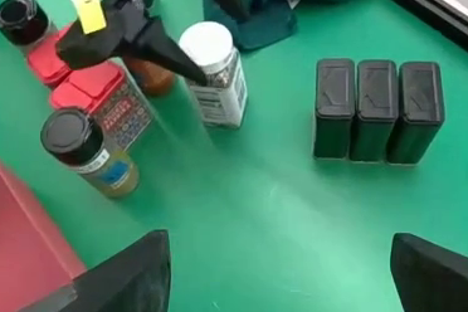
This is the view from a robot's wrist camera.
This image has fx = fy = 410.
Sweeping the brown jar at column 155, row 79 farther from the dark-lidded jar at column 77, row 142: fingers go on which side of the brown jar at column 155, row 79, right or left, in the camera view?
left
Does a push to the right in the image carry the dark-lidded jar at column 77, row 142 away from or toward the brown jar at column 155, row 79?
toward
